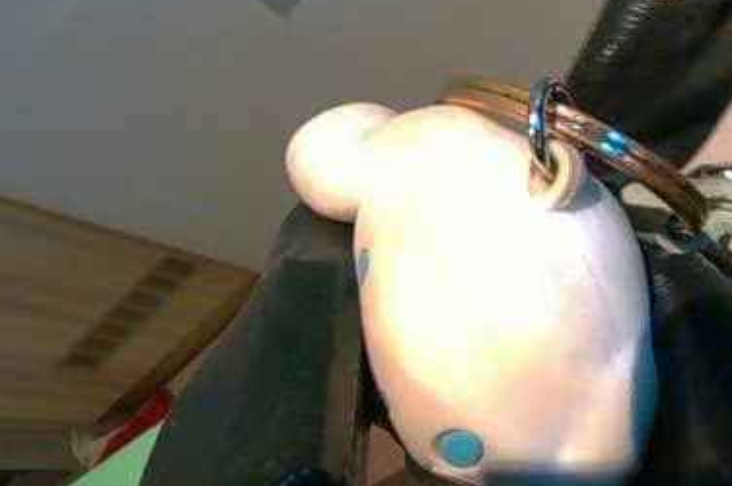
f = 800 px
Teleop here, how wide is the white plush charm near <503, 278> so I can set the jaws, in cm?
Approximately 2.4 centimetres
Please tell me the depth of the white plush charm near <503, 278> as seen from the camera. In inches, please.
Approximately 2.4 inches
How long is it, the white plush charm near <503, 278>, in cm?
Approximately 3.4 centimetres
